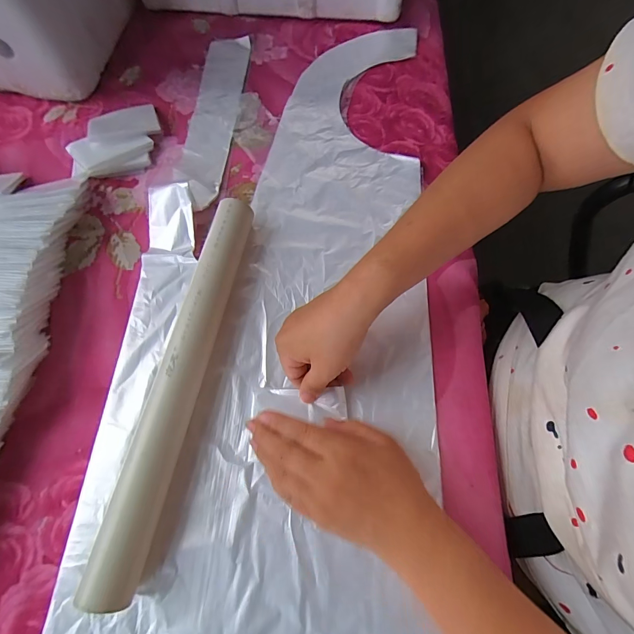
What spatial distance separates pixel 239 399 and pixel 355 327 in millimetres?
139

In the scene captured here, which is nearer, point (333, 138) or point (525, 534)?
point (525, 534)

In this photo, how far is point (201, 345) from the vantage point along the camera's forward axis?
31.5 cm

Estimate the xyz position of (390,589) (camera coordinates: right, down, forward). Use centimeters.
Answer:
(5.9, 21.7, 27.6)

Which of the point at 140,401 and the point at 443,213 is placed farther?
the point at 140,401

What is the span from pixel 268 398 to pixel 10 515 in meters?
0.23

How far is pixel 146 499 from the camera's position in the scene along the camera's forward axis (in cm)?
26.4

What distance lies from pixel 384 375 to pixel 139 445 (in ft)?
0.72

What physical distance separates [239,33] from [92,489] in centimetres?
60.0

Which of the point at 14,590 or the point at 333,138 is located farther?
the point at 333,138

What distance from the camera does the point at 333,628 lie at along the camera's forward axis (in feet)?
0.86

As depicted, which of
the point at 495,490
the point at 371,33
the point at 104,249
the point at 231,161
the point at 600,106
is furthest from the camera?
the point at 371,33

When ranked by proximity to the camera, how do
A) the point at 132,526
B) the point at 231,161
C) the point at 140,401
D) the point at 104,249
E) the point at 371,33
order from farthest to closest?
the point at 371,33 > the point at 231,161 > the point at 104,249 > the point at 140,401 > the point at 132,526

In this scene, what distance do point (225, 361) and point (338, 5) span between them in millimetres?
553

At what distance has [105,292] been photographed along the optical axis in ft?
1.20

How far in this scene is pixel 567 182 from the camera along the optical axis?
0.28m

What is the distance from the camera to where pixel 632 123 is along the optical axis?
8.34 inches

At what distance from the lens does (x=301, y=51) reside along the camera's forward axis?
0.50m

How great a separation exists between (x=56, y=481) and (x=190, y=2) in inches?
25.41

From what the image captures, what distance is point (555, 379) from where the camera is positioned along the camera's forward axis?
0.26 m

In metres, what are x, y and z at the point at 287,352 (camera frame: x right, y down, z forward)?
(-0.025, 0.030, 0.291)

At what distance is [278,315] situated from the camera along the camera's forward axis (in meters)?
0.36

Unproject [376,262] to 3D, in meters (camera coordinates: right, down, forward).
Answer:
(0.045, -0.042, 0.264)
